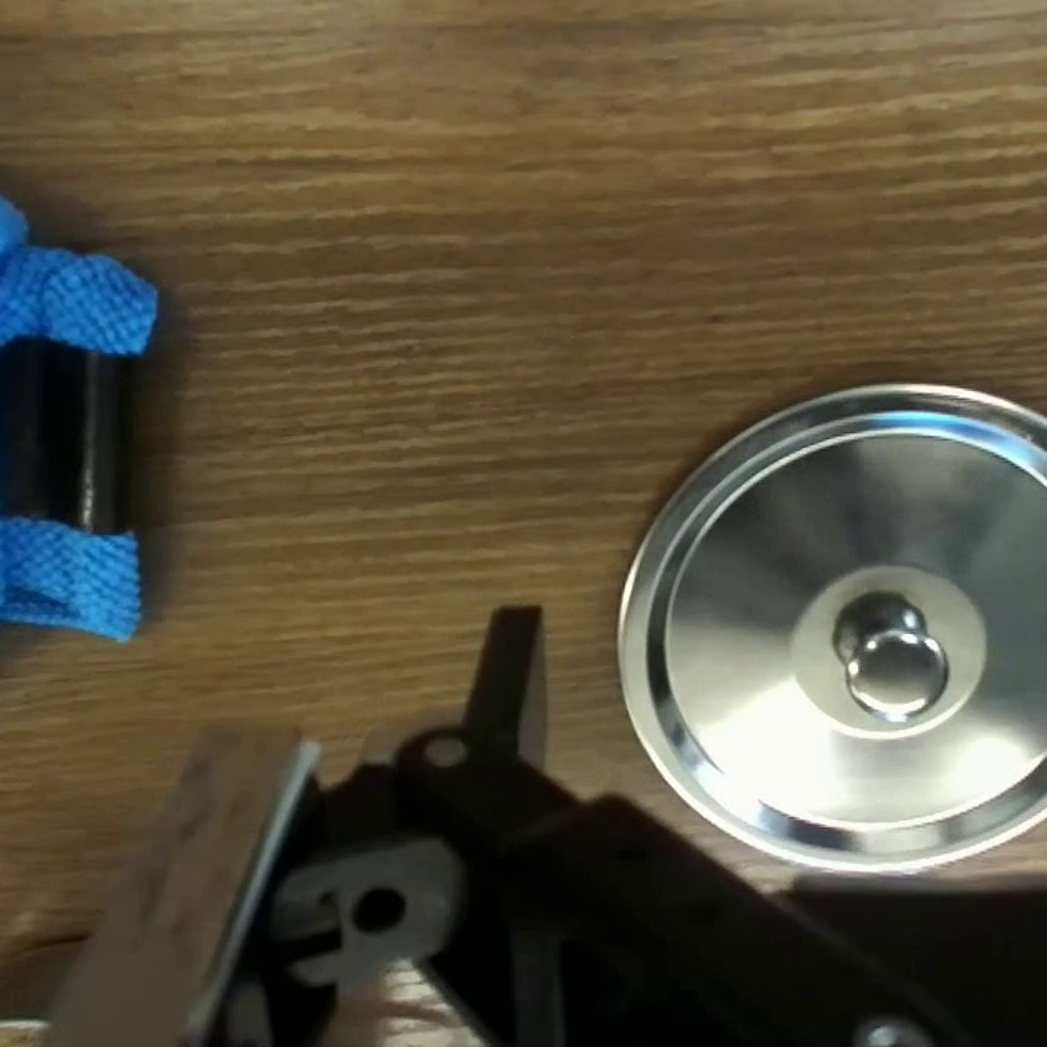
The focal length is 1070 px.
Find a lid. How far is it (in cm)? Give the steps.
Pixel: (896, 554)
Edges: (811, 864), (948, 388)
Apparent span = √((948 - 811)² + (864 - 388)²) = 495 px
Actual span ≈ 9.7 cm
Depth = focal length · actual span / apparent span = 1070 · 9.7 / 495 = 21.0 cm
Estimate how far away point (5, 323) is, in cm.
16.9
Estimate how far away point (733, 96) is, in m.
0.171
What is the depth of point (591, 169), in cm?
17.5
